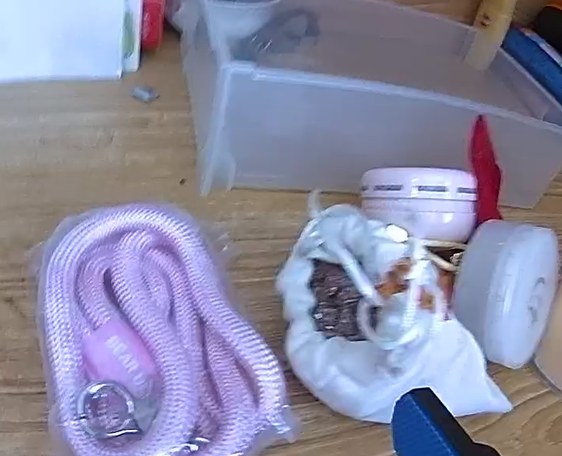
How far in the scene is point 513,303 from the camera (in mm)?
187

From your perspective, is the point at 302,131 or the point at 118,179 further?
the point at 118,179

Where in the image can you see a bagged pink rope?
(163, 337)

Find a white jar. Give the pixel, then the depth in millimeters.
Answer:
(508, 293), 185 millimeters

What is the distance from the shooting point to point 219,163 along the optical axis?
240 mm

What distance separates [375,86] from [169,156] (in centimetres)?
12.9

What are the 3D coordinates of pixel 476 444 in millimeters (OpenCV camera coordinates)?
(41, 42, 85)

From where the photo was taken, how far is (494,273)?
7.51 inches

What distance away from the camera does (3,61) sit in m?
0.294

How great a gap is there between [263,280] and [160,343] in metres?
0.083

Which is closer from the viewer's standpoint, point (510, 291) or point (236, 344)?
point (236, 344)

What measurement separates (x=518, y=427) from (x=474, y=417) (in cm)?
2.8

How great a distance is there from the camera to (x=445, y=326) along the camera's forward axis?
17.3 cm

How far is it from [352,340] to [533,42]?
484 mm

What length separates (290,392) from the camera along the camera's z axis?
0.192m

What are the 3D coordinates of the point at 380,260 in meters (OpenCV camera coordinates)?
(0.035, 0.011, 0.169)

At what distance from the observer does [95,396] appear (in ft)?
0.461

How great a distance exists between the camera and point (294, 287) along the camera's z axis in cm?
18.4

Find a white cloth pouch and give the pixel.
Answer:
(373, 313)

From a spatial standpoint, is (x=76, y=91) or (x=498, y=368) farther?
(x=76, y=91)
